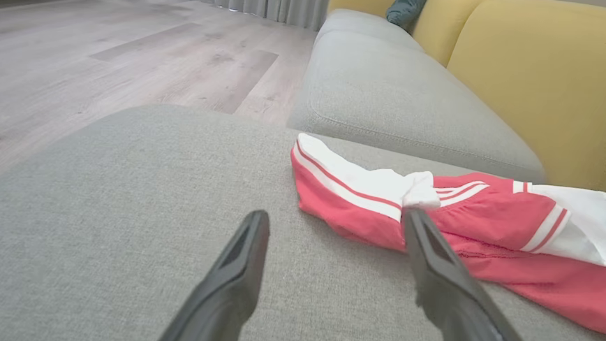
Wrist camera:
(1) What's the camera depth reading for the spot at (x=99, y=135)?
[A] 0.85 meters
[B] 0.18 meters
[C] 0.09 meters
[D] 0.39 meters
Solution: D
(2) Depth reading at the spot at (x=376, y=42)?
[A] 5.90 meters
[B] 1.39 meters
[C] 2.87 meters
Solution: B
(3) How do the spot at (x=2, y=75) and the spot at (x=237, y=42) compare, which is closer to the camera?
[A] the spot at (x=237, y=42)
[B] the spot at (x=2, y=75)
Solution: B
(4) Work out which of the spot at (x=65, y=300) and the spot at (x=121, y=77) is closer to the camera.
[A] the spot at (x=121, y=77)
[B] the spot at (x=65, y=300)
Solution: B
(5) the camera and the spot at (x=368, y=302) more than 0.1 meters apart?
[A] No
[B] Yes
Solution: B
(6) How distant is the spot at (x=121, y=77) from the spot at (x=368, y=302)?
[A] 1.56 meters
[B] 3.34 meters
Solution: A
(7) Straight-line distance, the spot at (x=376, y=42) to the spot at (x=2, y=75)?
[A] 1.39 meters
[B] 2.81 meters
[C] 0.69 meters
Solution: A
